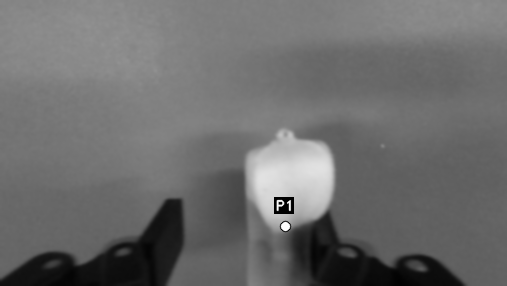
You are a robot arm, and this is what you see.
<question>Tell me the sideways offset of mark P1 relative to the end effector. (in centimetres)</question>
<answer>Just about 1.7 cm right.</answer>
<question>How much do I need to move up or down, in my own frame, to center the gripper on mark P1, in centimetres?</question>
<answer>Should be 1.7 cm up.</answer>
